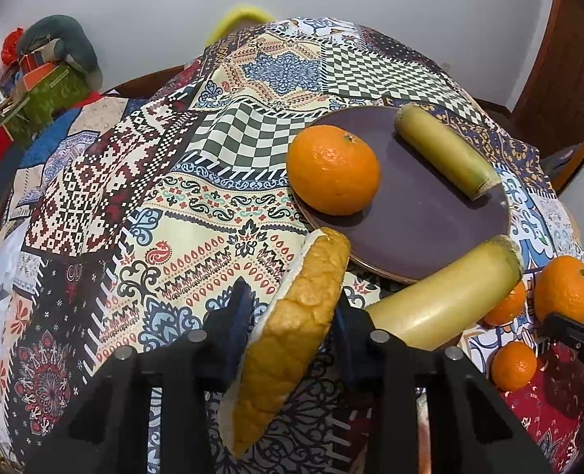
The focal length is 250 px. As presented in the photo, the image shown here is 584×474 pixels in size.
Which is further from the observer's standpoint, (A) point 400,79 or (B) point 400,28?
(B) point 400,28

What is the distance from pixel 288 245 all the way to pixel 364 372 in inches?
3.95

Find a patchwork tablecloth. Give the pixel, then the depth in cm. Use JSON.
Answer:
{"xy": [190, 215], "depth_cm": 15.8}

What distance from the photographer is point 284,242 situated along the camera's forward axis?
0.16 meters

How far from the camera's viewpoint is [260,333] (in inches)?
3.39

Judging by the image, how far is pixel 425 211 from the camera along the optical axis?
17.6cm

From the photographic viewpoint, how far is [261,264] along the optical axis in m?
0.15

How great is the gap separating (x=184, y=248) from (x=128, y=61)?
150.3 centimetres

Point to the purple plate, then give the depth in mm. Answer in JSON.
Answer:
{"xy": [424, 222], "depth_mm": 171}

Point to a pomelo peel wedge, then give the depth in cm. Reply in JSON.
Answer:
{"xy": [293, 329], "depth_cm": 8.2}

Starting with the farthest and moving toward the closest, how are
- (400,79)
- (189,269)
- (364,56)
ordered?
(364,56) > (400,79) > (189,269)

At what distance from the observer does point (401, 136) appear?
214 mm

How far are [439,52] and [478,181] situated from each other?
5.422 feet

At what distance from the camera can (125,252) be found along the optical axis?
129mm

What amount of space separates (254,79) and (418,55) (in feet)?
1.32

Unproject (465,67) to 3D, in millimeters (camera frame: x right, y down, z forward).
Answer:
(1226, -1158, 1148)

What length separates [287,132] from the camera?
0.23m

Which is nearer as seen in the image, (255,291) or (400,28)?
(255,291)

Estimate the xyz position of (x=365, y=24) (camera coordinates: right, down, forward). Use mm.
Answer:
(401, -1138, 957)

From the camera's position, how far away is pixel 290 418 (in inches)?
4.11
